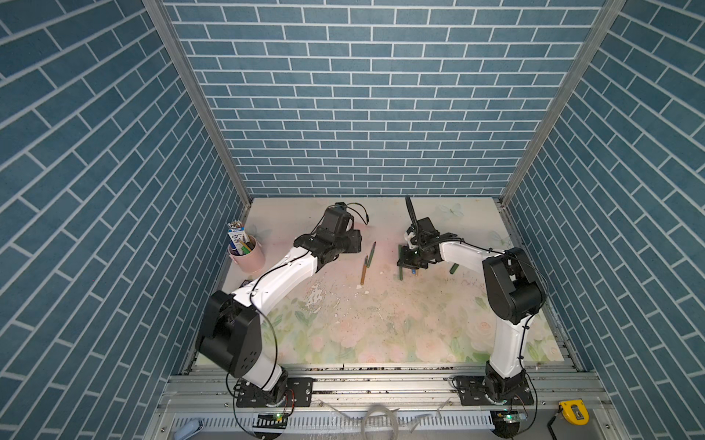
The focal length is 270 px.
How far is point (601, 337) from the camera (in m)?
0.767
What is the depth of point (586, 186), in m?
0.817
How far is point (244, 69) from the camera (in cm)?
84.3
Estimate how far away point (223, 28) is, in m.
0.761
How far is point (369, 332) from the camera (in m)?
0.866
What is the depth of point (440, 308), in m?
0.917
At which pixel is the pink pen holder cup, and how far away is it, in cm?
(252, 261), 95.1 cm
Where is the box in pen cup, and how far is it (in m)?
(239, 238), 0.891 m
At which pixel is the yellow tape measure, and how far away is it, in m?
(575, 411), 0.706 m
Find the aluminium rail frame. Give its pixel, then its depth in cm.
(351, 401), 74.4 cm
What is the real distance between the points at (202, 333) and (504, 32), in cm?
103.8
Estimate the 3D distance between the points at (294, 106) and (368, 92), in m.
0.259
